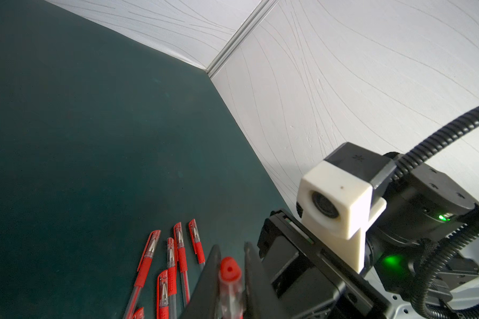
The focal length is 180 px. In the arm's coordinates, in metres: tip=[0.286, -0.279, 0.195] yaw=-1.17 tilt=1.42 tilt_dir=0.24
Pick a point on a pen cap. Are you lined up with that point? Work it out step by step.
Pen cap: pixel (230, 274)
Going straight down, the gripper lands at: (104, 315)
Gap right in the image ≈ -0.013 m (measured parallel to the ground, though from here the point appears right of the landing spot)
Gap up in the image ≈ -0.014 m (measured parallel to the ground, though from here the point appears above the landing spot)
Image right, in the arm's axes = (cos(yaw), sin(yaw)) = (cos(-1.17), sin(-1.17)) = (0.390, -0.921)
Image up, in the arm's axes = (-sin(yaw), cos(yaw)) = (0.921, 0.390)
Move = gap right × image right + gap up × image up = -0.013 × (0.390, -0.921) + (-0.014) × (0.921, 0.390) = (-0.018, 0.007) m
Target = tip + move = (0.286, -0.279) + (-0.018, 0.007) = (0.268, -0.272) m
Length of the move = √((-0.018)² + 0.007²) = 0.019 m
Lined up (within 0.02 m)? 0.019 < 0.02, so yes
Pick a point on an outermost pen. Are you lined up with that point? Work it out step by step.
Outermost pen: pixel (145, 261)
Going straight down, the gripper lands at: (104, 315)
Gap right in the image ≈ 0.020 m
Gap up in the image ≈ 0.049 m
Image right, in the arm's axes = (cos(yaw), sin(yaw)) = (cos(-1.17), sin(-1.17)) = (0.390, -0.921)
Image up, in the arm's axes = (-sin(yaw), cos(yaw)) = (0.921, 0.390)
Move = gap right × image right + gap up × image up = 0.020 × (0.390, -0.921) + 0.049 × (0.921, 0.390) = (0.053, 0.001) m
Target = tip + move = (0.286, -0.279) + (0.053, 0.001) = (0.339, -0.278) m
Length of the move = √(0.053² + 0.001²) = 0.053 m
Lined up (within 0.02 m)? 0.053 ≥ 0.02, so no
